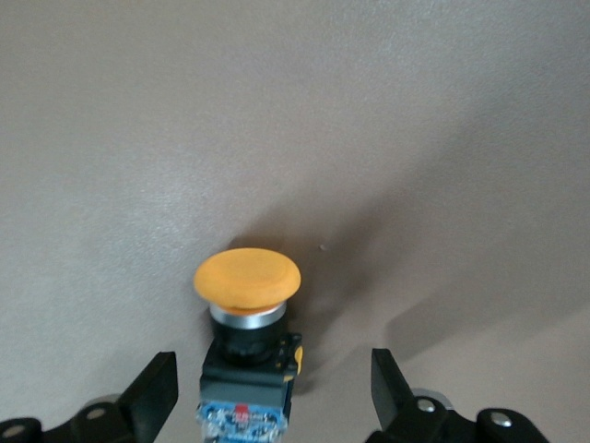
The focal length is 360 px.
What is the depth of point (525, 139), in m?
0.13
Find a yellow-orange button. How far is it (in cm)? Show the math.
Pixel: (244, 277)
Opposite edges: (194, 279), (300, 279)
Apparent span = 300 - 194 = 106 px
Real span ≈ 3.9 cm
Distance = focal length * real span / apparent span = 360 * 3.9 / 106 = 13.2 cm
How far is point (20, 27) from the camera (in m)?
0.13
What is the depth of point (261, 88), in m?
0.13
